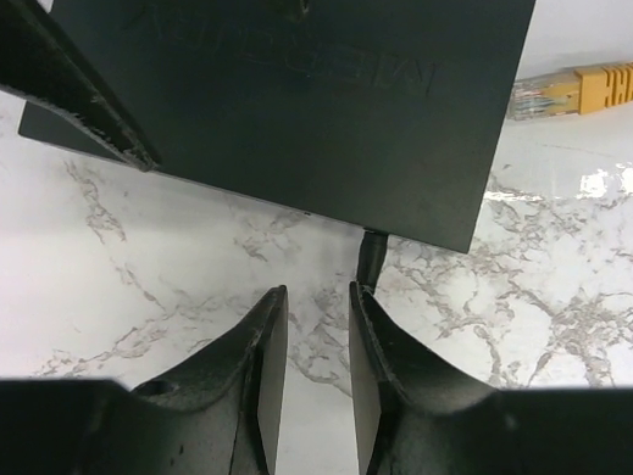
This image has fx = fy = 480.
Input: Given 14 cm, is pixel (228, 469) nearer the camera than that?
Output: yes
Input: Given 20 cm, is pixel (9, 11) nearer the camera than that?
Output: yes
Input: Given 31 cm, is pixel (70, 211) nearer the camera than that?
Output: yes
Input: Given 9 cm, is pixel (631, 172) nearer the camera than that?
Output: no
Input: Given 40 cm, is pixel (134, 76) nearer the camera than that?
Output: yes
